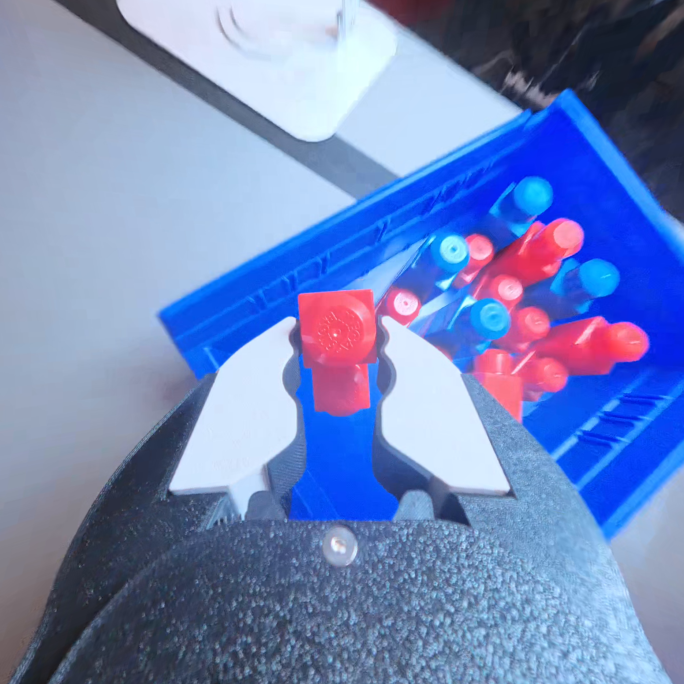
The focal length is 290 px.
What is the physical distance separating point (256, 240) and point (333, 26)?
23.2 cm

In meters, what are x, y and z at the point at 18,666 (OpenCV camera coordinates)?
(-0.206, 0.207, 0.187)

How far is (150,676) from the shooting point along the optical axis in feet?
0.123

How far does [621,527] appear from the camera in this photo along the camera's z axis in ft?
0.505

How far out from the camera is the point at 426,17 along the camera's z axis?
1.229 m

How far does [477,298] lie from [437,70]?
25.3 cm

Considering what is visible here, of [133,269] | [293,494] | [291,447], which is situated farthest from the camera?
[133,269]

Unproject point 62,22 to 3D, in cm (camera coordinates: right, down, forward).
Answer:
(-24.5, -27.9, 25.3)

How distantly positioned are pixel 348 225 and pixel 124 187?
0.208 meters

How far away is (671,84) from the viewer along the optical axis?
1.357 meters

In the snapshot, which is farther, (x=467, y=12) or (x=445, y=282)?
(x=467, y=12)

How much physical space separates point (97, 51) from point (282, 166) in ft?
0.613

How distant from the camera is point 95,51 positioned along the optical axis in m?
0.254

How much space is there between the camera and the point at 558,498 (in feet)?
0.200

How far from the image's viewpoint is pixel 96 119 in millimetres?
246

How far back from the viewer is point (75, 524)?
0.204 meters

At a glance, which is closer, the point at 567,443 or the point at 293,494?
the point at 293,494

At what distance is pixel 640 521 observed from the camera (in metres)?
0.266

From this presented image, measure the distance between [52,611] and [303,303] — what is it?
0.091 metres

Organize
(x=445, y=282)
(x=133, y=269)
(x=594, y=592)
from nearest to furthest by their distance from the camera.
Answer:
1. (x=594, y=592)
2. (x=445, y=282)
3. (x=133, y=269)

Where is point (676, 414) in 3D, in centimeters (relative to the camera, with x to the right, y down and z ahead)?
(20.8, 4.5, 18.6)

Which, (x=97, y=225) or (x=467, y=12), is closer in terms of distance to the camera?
(x=97, y=225)

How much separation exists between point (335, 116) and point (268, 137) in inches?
2.66
